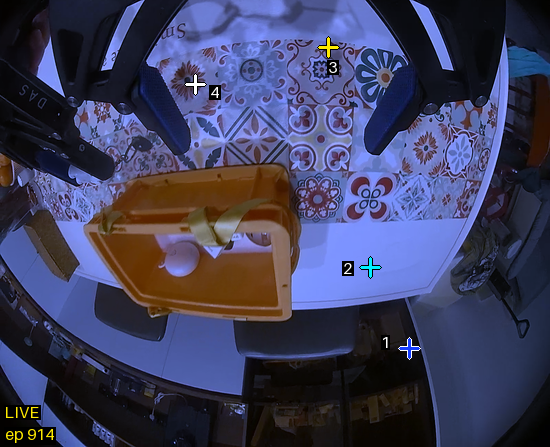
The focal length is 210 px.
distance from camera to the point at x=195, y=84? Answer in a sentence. The depth of the point at x=195, y=84 is 23.7 cm.
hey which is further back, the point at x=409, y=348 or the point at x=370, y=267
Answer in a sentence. In this photo, of the point at x=409, y=348 and the point at x=370, y=267, the more distant one is the point at x=409, y=348.
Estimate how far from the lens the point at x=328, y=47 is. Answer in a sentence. Looking through the camera, the point at x=328, y=47 is about 20.7 cm away.
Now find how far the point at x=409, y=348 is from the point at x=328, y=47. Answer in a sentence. Measured point to point, the point at x=328, y=47 and the point at x=409, y=348 are 125.3 cm apart.
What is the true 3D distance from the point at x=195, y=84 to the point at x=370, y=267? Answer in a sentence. A straight line from the point at x=195, y=84 to the point at x=370, y=267 would be 48.7 cm long.
